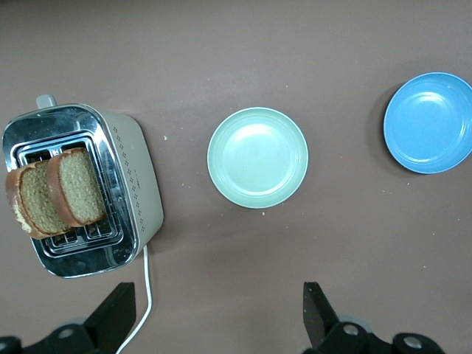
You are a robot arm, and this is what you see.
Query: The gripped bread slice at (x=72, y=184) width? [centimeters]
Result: 6.9
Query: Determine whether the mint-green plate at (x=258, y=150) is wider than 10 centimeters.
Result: yes
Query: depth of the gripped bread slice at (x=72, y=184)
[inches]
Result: 14.9
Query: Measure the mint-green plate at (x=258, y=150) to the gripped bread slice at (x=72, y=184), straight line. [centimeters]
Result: 33.5
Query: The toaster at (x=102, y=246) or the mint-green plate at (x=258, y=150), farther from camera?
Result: mint-green plate
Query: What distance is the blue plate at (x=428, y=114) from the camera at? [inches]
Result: 22.5
